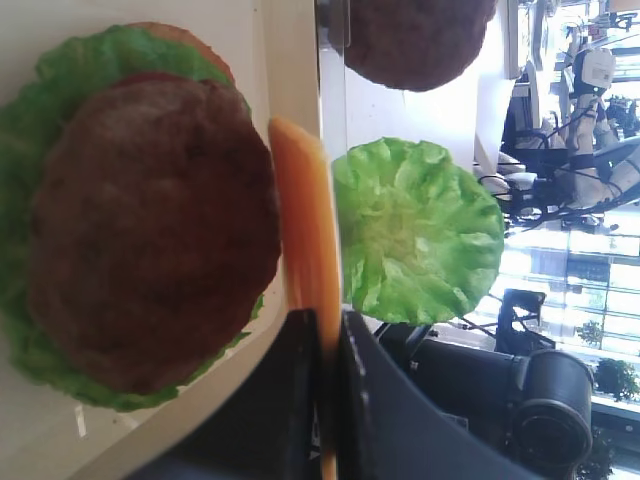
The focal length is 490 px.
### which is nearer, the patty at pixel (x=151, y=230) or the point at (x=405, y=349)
the patty at pixel (x=151, y=230)

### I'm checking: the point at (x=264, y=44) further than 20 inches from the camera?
no

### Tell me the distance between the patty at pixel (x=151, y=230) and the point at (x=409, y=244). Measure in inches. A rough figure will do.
7 inches

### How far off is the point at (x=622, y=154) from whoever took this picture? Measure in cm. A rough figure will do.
127 centimeters

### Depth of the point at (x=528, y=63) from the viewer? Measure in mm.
1468 millimeters

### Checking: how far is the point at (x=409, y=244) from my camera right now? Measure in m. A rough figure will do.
0.29 meters

